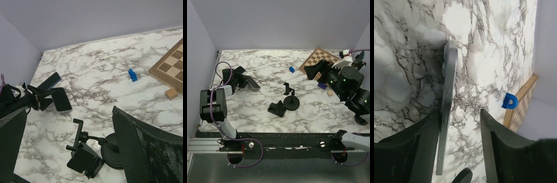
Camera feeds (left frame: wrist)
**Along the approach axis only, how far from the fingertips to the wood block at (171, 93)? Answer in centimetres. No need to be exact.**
Around 21 cm

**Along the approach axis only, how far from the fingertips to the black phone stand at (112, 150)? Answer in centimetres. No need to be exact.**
Around 8 cm

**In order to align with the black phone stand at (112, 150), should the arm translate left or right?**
Right

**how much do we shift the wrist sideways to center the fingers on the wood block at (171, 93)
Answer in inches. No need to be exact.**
Right 12 in

